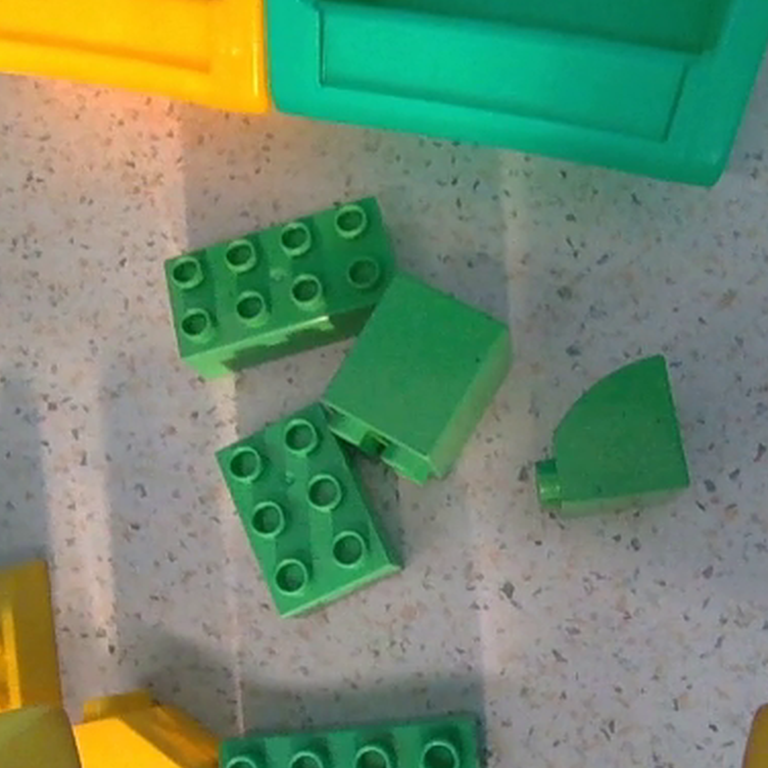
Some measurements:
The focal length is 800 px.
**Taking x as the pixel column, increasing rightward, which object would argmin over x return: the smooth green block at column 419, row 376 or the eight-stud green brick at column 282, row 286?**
The eight-stud green brick.

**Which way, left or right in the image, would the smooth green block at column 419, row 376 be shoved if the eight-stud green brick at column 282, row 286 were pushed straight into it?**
Right.

